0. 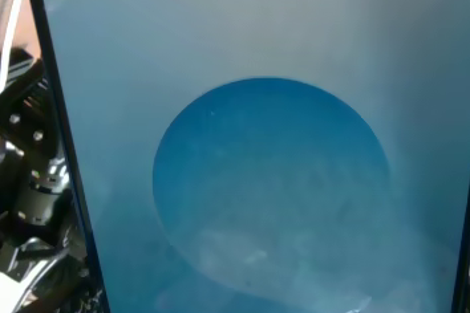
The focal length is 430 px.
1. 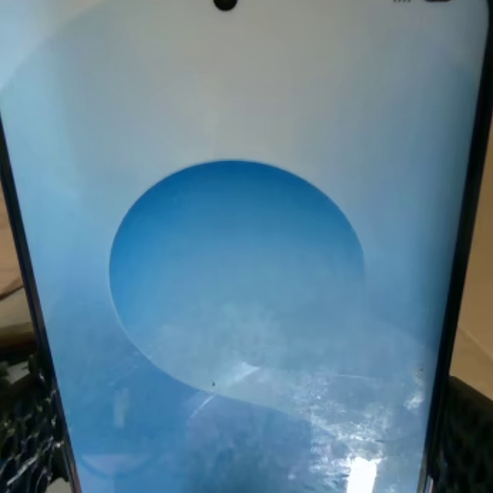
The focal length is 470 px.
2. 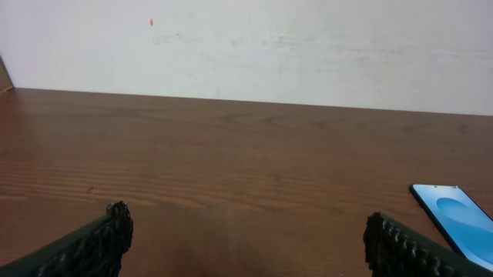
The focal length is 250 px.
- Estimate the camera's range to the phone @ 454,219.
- 31.5 cm.
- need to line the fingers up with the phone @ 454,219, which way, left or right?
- Right.
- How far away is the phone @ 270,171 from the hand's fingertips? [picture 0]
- 3.2 cm.
